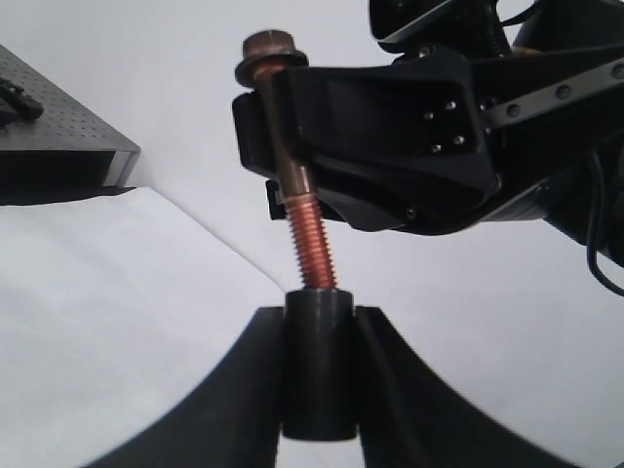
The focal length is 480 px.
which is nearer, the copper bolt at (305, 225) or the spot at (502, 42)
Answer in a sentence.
Of the spot at (502, 42) and the copper bolt at (305, 225), the one nearer the lens is the copper bolt at (305, 225).
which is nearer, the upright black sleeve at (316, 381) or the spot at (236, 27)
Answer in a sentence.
Of the spot at (236, 27) and the upright black sleeve at (316, 381), the one nearer the lens is the upright black sleeve at (316, 381).
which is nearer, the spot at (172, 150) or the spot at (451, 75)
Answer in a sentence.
Of the spot at (451, 75) and the spot at (172, 150), the one nearer the lens is the spot at (451, 75).
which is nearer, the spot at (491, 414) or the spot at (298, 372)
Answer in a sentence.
Of the spot at (298, 372) and the spot at (491, 414), the one nearer the lens is the spot at (298, 372).
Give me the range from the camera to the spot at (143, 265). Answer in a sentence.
Looking through the camera, the spot at (143, 265) is about 661 millimeters away.
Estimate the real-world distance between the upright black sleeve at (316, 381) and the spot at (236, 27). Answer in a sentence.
From the upright black sleeve at (316, 381) to the spot at (236, 27) it is 772 millimeters.
